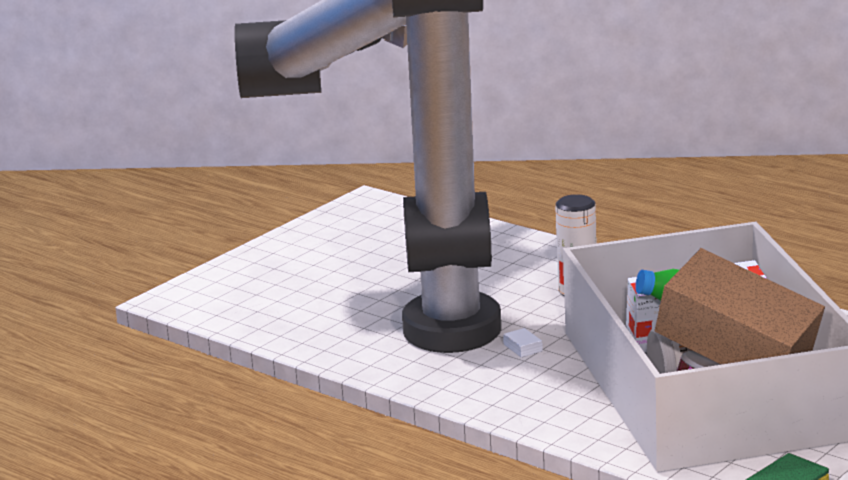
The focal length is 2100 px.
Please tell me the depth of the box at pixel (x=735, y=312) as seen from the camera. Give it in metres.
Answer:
It's roughly 2.41 meters from the lens.
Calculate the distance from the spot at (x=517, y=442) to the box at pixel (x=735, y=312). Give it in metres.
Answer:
Somewhere around 0.30 meters.
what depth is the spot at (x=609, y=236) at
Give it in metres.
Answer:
I'd estimate 4.98 meters.
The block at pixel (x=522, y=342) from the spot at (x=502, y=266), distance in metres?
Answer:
Estimated: 0.28 meters.
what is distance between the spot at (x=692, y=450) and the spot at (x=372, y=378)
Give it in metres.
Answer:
Roughly 0.46 meters.
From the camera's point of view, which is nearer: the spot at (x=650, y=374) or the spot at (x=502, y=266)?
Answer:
The spot at (x=650, y=374) sits closer.
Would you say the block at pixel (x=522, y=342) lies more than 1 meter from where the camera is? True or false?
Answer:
True
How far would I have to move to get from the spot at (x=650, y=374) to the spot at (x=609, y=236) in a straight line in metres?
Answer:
Approximately 2.64 meters.
